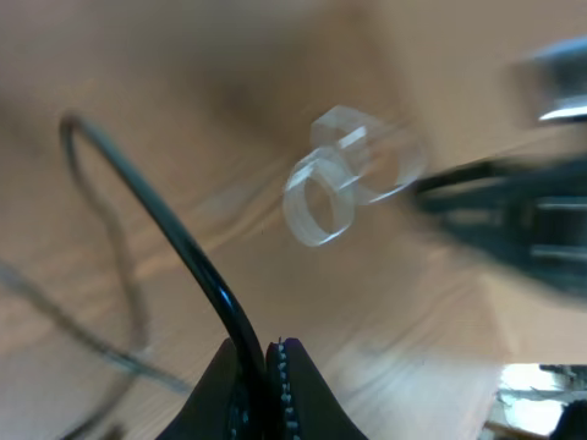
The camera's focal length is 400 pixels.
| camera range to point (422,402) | 0.57 m |
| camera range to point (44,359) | 0.26 m |
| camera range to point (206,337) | 0.35 m |
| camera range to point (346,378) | 0.47 m |
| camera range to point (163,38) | 0.40 m |
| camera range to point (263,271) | 0.42 m |
